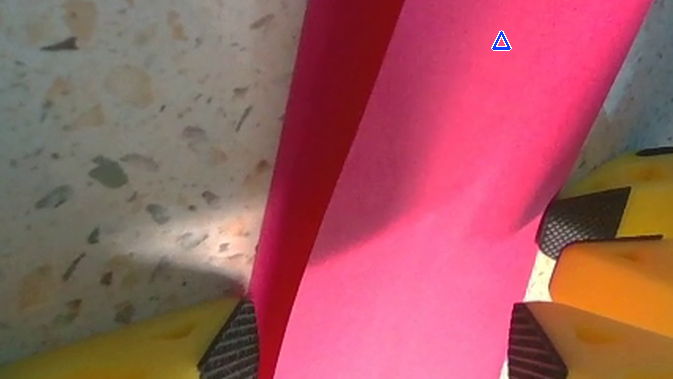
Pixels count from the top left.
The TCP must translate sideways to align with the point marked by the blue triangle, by 1.9 centimetres right.
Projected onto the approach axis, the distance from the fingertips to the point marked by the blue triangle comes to 3.0 centimetres.
